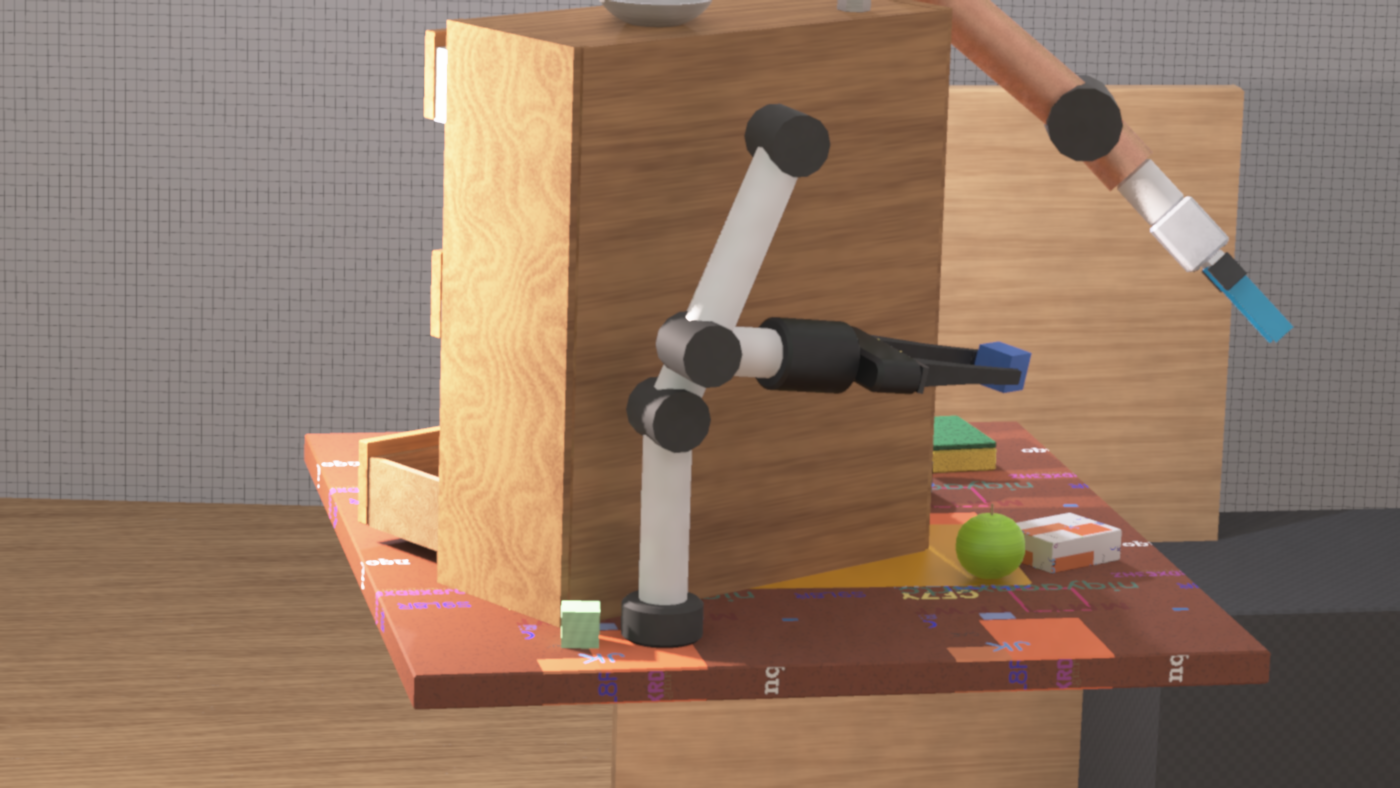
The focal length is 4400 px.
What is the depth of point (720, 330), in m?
3.591
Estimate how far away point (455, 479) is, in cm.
382.5
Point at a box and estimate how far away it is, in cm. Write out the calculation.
Location: (1068, 543)
Endpoints: (1025, 549), (1121, 531)
Span in the image = sqrt((1121 - 1025)**2 + (549 - 531)**2) = 98 px
True span ~ 9.4 cm
Distance = focal length * true span / span in the image = 4400 * 9.4 / 98 = 422.0 cm
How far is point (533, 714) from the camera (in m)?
6.472
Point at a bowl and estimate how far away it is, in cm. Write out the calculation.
Location: (656, 11)
Endpoints: (611, 13), (701, 13)
Span in the image = 701 - 611 = 90 px
True span ~ 7.6 cm
Distance = focal length * true span / span in the image = 4400 * 7.6 / 90 = 371.6 cm
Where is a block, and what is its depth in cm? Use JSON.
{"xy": [580, 624], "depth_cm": 368.0}
